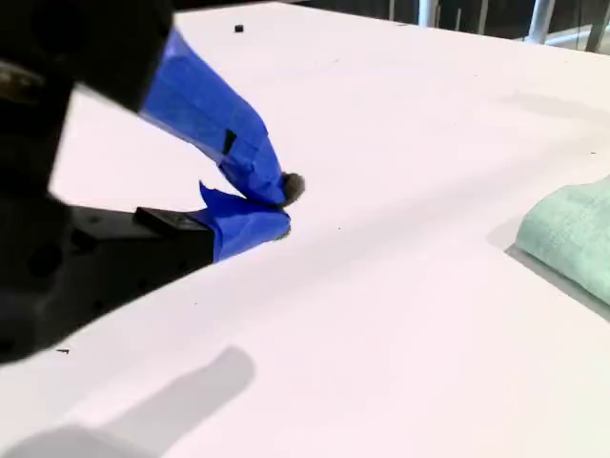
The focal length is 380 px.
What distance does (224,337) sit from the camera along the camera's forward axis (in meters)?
0.12

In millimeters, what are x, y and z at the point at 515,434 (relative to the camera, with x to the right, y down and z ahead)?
(49, 47, 87)

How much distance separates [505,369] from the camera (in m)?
0.10

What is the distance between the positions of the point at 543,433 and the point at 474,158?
0.14m

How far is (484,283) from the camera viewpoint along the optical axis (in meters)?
0.12

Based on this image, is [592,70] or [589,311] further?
[592,70]

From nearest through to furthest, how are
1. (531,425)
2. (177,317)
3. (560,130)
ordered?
(531,425)
(177,317)
(560,130)

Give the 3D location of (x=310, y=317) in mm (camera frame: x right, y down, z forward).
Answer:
(1, 26, 120)

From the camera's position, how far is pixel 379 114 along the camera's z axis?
0.25 metres

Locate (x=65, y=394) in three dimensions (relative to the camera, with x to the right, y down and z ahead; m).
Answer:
(-0.069, 0.046, 0.106)

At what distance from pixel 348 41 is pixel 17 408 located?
444mm

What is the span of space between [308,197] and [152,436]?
0.11 m

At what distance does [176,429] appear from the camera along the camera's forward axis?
0.313 feet

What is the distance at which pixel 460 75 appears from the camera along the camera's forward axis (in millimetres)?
298

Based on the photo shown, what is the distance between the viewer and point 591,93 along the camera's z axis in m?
0.24

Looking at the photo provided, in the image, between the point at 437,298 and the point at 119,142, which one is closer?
the point at 437,298

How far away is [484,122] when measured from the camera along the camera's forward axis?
0.22 meters

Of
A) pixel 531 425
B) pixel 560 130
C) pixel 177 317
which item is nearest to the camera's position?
pixel 531 425

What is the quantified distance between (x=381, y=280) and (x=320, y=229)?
3.7cm

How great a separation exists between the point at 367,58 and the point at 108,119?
9.41 inches

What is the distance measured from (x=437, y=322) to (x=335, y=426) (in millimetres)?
44

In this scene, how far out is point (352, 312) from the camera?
120mm
